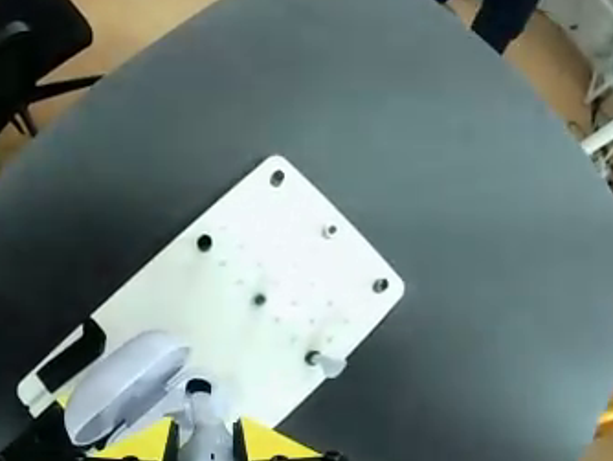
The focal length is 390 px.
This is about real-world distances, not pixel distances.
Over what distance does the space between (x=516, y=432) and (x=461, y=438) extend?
7.6cm

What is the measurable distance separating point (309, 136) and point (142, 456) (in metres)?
0.309

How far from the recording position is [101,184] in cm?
29.9

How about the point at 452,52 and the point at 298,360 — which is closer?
the point at 298,360

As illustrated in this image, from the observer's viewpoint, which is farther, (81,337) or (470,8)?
(470,8)

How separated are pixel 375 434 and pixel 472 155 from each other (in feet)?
0.959

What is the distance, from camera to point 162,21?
127.0 cm

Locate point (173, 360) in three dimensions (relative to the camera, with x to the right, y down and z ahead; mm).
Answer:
(-40, 40, 110)

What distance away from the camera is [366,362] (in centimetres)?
30.3

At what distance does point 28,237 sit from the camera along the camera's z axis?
0.891ft

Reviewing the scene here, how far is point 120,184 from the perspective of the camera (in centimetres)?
30.2

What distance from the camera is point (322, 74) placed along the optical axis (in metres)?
0.377

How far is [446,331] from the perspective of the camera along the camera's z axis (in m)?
0.326

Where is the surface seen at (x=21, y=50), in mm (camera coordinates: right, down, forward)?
(-558, -410, 590)

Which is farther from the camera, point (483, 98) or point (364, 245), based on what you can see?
point (483, 98)

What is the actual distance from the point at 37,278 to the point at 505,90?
22.23 inches

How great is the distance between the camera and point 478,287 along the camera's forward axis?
34.6 cm

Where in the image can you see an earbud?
(199,392)
